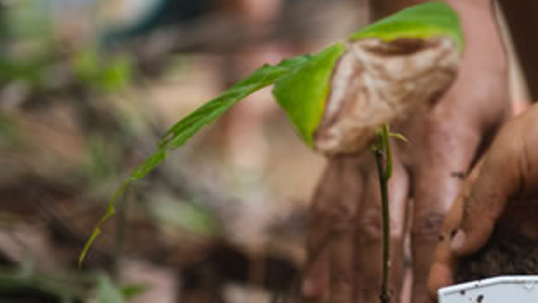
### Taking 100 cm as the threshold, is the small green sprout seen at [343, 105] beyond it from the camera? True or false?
False

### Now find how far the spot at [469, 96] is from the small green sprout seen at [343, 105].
From the small green sprout seen at [343, 105] to the spot at [469, 96] it is 22.4 cm.

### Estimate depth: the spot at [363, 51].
The spot at [363, 51] is at a depth of 58.3 cm.

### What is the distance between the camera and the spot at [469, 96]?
The z-distance from the camera to the spot at [469, 96] is 79.2 cm.

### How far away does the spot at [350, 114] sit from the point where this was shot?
The spot at [350, 114] appears at a camera distance of 58.1 cm.

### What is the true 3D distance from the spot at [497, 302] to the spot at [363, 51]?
The actual distance between the spot at [497, 302] and the spot at [363, 51] is close to 16.5 cm.

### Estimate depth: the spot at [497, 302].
The z-distance from the camera to the spot at [497, 302] is 67.5 cm.

